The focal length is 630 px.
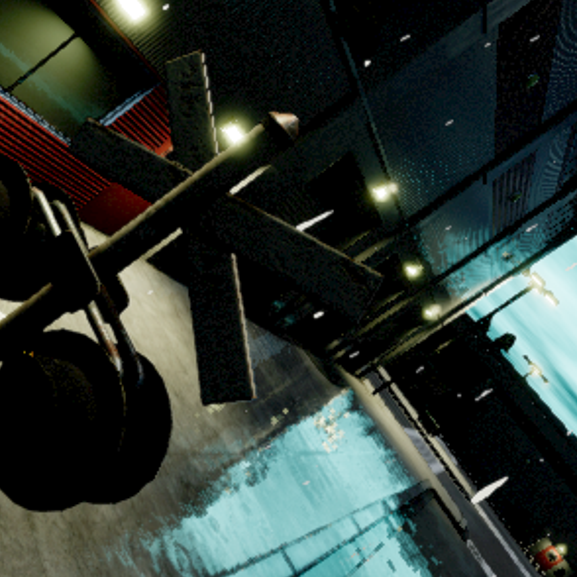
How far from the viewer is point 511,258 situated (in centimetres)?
3019

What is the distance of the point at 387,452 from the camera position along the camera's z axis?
1019 inches

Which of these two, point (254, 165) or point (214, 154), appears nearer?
point (254, 165)

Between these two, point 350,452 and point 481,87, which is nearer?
point 481,87

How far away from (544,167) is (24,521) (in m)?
20.8

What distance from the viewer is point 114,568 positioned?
17.5 ft

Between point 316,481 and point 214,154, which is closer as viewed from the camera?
point 214,154

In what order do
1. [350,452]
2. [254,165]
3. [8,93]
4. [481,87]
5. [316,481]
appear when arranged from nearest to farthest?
[254,165] < [8,93] < [316,481] < [481,87] < [350,452]

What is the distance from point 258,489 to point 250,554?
166 centimetres

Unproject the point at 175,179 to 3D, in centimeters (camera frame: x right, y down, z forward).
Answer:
(-35, -33, 188)

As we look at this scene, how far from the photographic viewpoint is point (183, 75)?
197 centimetres

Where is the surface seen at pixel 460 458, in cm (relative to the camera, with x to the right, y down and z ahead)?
(1746, 1723, 7972)

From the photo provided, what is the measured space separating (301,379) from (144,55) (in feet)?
42.1

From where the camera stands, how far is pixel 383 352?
33.2 metres

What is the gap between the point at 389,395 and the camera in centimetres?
5145

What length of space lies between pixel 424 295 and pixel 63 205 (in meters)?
25.4

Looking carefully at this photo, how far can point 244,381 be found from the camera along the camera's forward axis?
1.73 m

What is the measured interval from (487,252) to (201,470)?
20.5 metres

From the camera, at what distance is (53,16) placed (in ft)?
20.5

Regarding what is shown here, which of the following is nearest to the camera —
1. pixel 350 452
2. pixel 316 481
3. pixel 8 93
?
pixel 8 93

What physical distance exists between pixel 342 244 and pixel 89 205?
31.0 feet

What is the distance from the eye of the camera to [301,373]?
19561mm

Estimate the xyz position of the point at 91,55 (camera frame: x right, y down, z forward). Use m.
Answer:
(-2.40, -2.83, 7.04)
